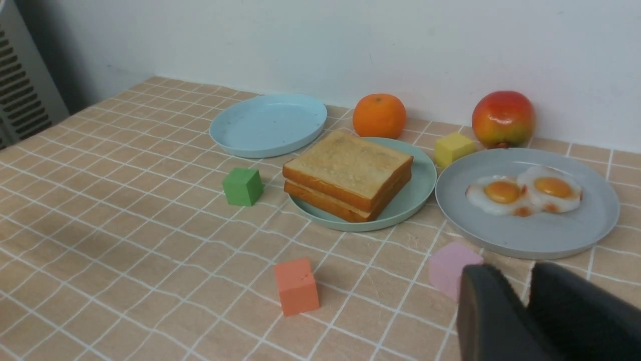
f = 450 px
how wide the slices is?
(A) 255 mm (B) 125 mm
B

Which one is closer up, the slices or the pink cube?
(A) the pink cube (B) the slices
A

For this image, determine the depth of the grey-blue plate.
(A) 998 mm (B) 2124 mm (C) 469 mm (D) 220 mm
C

